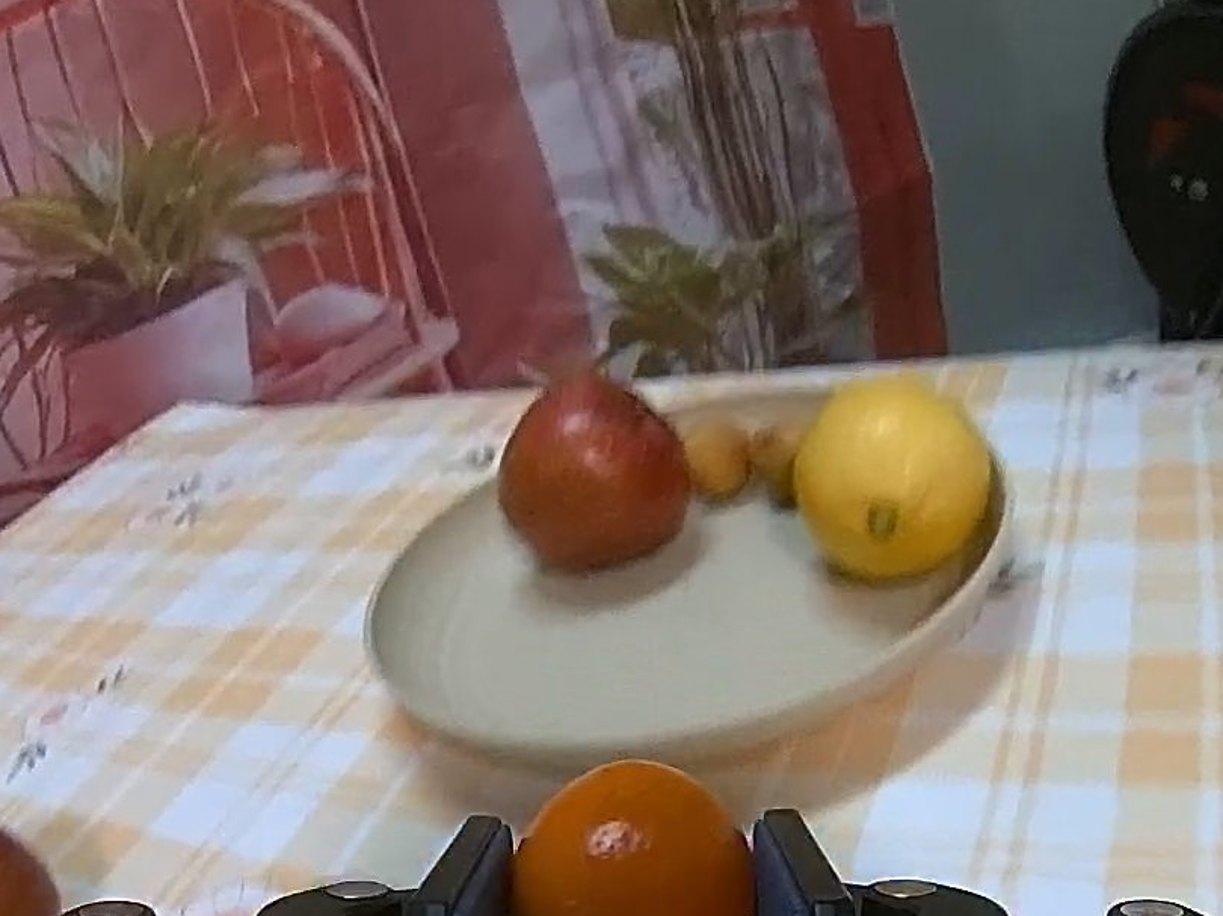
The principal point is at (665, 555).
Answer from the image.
Prompt: In centimeters, what is the displacement from the camera's optical center to the lemon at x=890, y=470? Use the axes x right, y down, z forward.
Response: (6.9, -2.8, 29.4)

